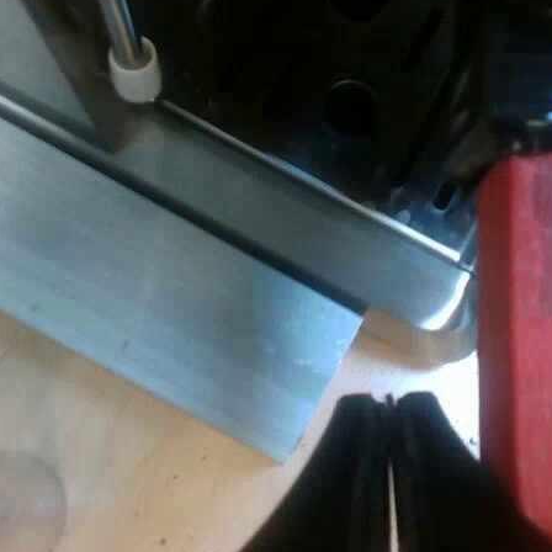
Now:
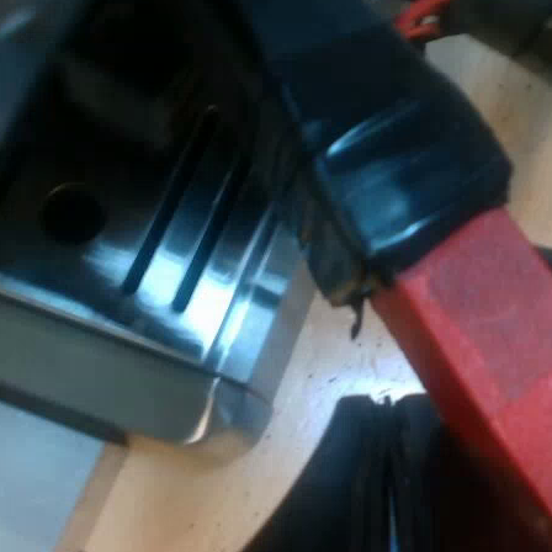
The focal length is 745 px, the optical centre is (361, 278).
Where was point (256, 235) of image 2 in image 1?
hidden
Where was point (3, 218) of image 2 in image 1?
[292, 106]
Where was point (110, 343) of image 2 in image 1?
[377, 229]
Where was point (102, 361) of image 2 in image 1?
[369, 245]
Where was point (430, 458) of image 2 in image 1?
on the gripper
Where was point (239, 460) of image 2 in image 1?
[444, 366]
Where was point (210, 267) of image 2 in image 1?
hidden
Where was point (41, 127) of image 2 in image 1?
[327, 28]
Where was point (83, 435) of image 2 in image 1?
[344, 309]
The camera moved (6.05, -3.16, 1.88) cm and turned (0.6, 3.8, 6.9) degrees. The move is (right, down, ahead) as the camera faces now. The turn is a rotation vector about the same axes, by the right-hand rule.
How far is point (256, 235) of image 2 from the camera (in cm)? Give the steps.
Same point in image 1: hidden, so can't triangulate
Depth by eye ≈ 23.4 cm
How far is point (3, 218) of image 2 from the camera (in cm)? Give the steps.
Same point in image 1: (292, 106)
Lens distortion: small
Without the rotation = (292, 106) rotated by (-0.6, -3.8, -6.9) degrees = (222, 125)
Disparity in x = 222 - 3 = 219 px
Pixels from centre = 222 - 361 = -139 px
Depth = (focal length × move right - pixels from centre × move ahead) / disparity = (745 × 6.05 - (-139) × 1.88) / 219 = (4507.25 - (-261.32)) / 219 = 4768.57 / 219 = 21.8 cm
